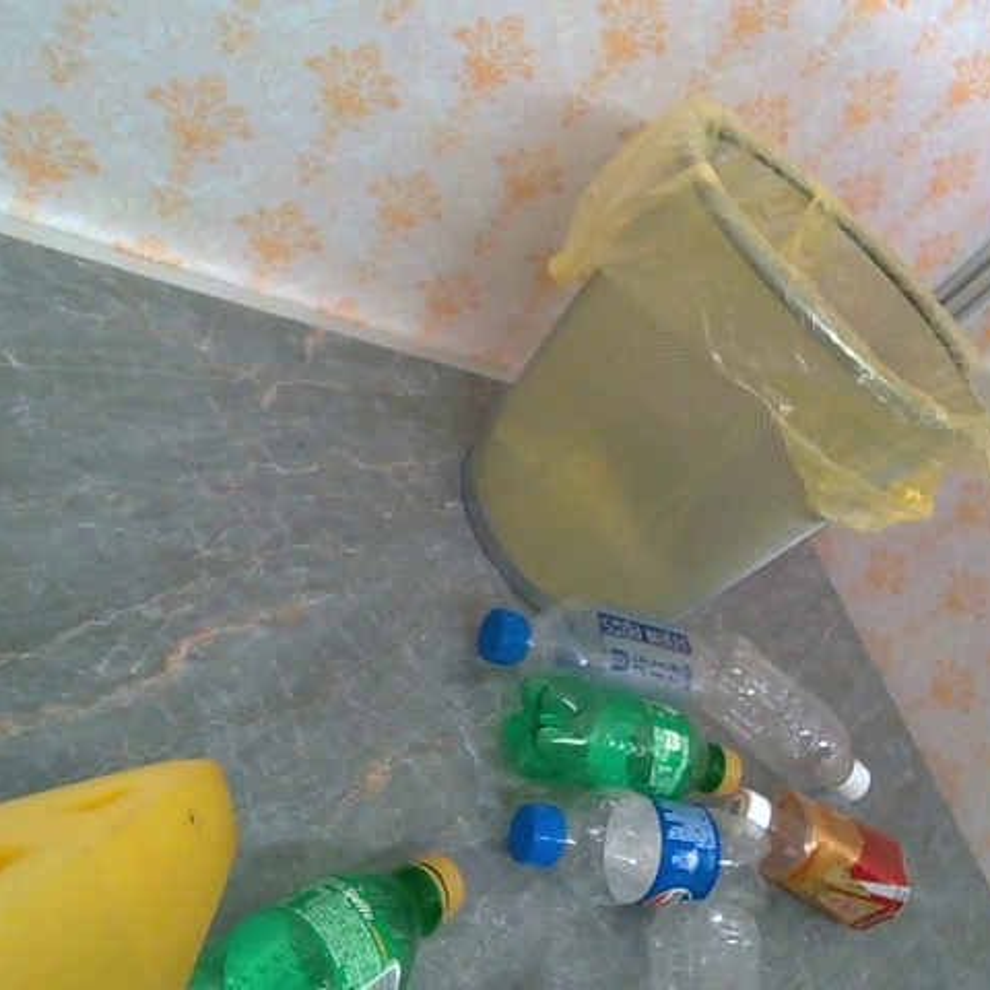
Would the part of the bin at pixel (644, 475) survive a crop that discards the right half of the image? no
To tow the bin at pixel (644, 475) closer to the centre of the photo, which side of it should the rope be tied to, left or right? left
